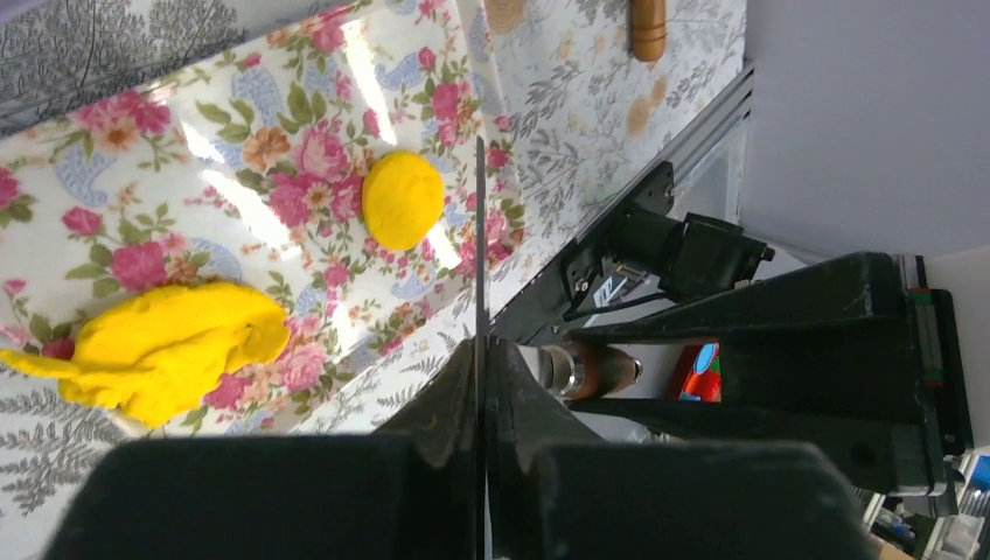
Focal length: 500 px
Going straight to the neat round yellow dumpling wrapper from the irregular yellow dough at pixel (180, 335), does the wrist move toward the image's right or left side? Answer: right
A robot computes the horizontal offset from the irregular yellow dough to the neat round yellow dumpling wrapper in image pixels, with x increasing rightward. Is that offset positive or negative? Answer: positive
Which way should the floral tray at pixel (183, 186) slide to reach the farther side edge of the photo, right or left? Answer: right
